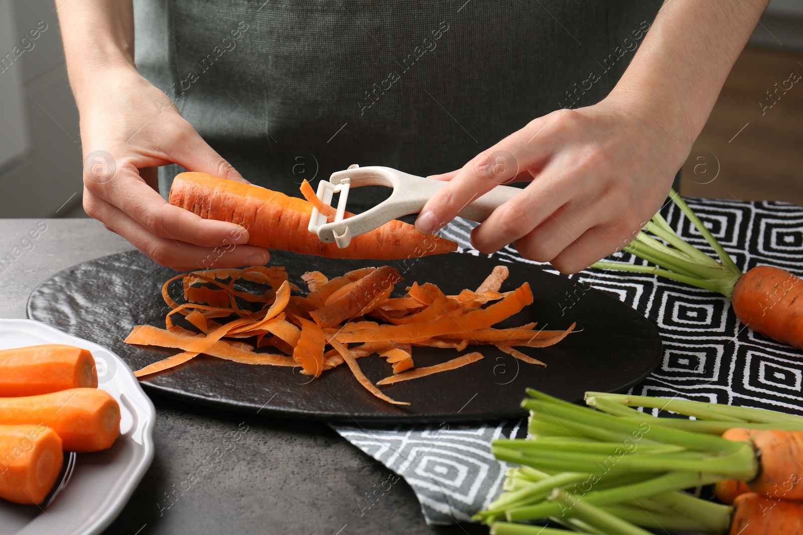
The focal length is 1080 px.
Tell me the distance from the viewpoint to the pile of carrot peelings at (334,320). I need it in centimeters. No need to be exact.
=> around 62 cm
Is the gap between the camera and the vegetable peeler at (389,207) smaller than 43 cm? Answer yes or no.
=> no
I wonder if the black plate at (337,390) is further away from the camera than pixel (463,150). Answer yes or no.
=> no
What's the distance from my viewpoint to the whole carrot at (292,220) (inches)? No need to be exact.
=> around 25 in
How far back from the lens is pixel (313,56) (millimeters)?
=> around 722 mm
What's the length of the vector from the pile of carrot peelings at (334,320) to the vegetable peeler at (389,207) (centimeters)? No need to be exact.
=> around 9 cm
